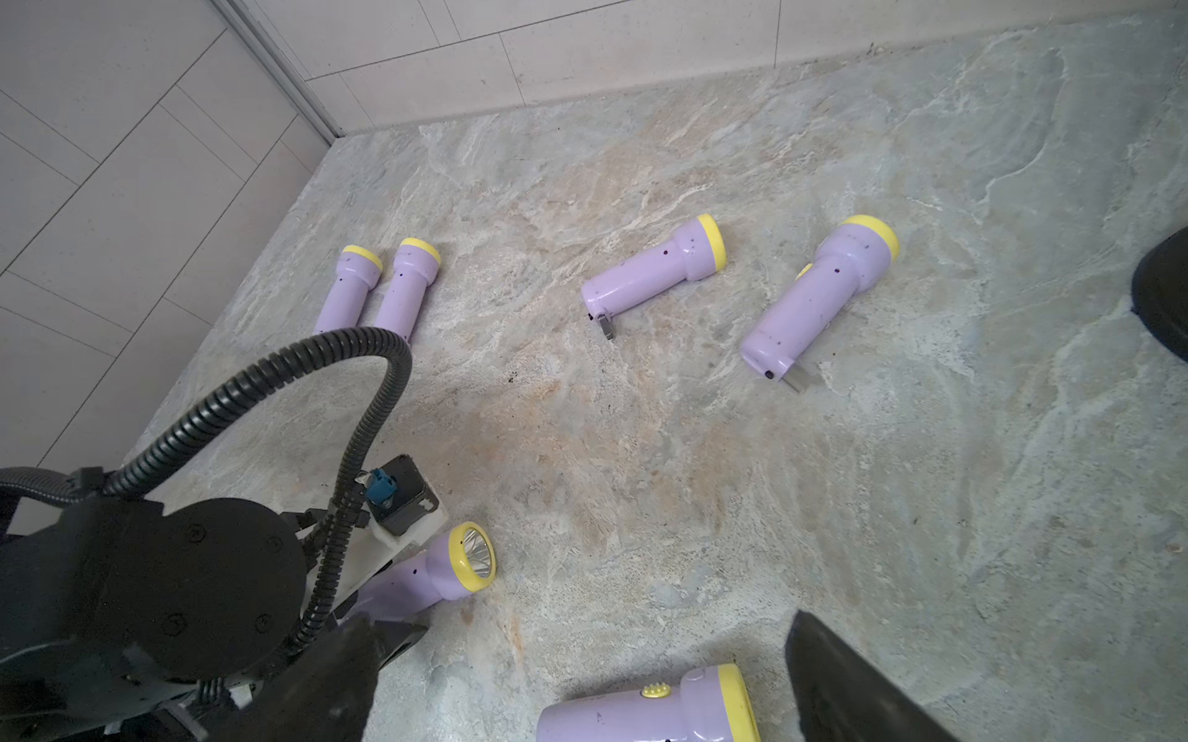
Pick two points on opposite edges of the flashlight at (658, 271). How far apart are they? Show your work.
Physical span: about 12.3 cm
Opposite edges: (589, 316), (720, 233)
Apparent span = sqrt((720 - 589)^2 + (316 - 233)^2) = 155 px
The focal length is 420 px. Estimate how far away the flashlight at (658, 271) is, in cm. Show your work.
Distance = focal length * physical span / apparent span = 420 * 12.3 / 155 = 33.3 cm
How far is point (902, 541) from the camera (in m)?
0.25
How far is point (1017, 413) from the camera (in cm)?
25.8
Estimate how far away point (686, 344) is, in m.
0.35
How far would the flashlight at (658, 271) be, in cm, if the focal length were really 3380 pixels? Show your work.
Distance = focal length * physical span / apparent span = 3380 * 12.3 / 155 = 268.2 cm
